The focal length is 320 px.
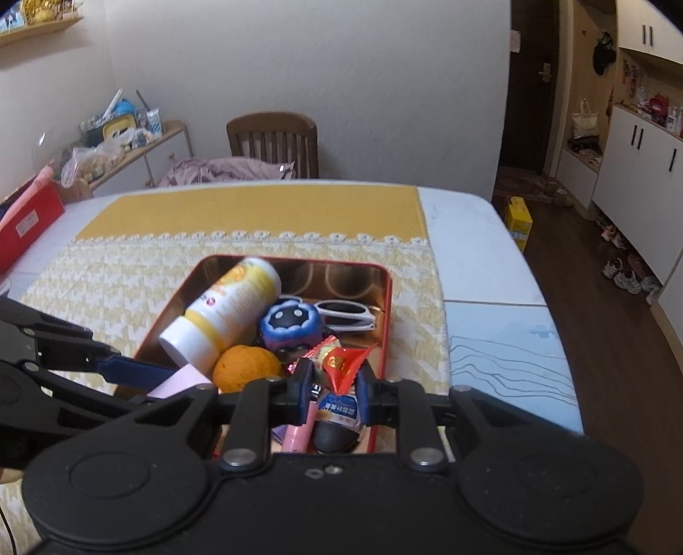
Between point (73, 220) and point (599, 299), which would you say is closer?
point (73, 220)

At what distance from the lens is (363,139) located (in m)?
1.114

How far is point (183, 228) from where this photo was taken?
18.30 inches

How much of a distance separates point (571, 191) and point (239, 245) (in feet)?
9.139

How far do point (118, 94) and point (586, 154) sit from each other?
10.194 ft

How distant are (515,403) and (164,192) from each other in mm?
710

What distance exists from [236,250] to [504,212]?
1.530 metres

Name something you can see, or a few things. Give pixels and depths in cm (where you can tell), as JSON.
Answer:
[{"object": "wooden chair", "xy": [273, 141], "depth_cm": 110.5}, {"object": "red snack packet", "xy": [342, 363], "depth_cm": 13.4}, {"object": "red box", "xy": [26, 226]}]

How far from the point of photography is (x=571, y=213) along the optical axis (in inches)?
75.10

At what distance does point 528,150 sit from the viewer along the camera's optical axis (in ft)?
7.511

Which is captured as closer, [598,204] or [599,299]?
[599,299]

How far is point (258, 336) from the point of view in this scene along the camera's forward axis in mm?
250

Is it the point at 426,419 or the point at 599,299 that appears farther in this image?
the point at 599,299

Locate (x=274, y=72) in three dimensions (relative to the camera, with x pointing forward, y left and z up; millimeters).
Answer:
(957, 225, 814)

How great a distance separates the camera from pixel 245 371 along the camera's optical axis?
0.662ft

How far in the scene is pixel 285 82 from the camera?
98.3 cm

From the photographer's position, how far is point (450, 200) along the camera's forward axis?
1.589ft

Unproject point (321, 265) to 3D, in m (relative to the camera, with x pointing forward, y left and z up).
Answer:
(0.283, 0.012, 0.024)
